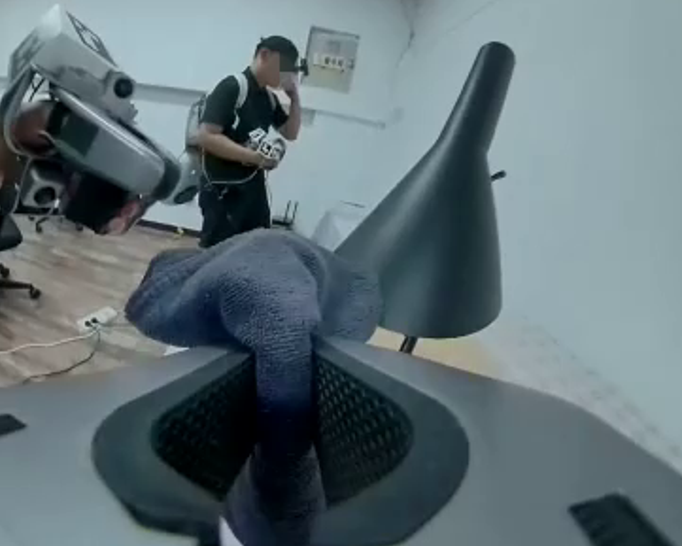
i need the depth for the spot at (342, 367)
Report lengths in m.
In this image, the depth of the spot at (342, 367) is roughly 0.091 m.
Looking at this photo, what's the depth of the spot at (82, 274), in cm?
The estimated depth of the spot at (82, 274) from the camera is 157.1 cm.
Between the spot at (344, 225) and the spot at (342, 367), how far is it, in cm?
The 3D distance between the spot at (342, 367) and the spot at (344, 225) comes to 153.7 cm.
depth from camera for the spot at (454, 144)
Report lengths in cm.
The distance from the camera to the spot at (454, 144) is 22.6 cm.
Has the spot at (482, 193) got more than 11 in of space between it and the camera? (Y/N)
N
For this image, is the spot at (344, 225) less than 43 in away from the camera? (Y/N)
N
